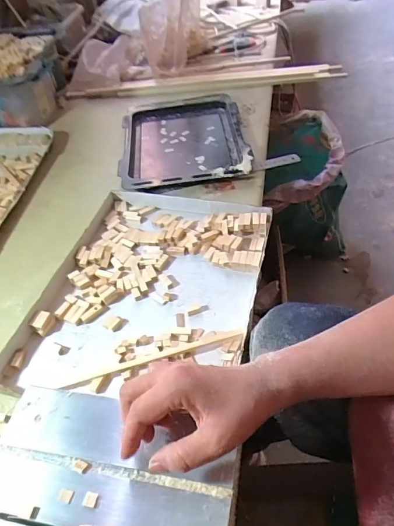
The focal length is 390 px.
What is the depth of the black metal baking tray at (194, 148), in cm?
88.7
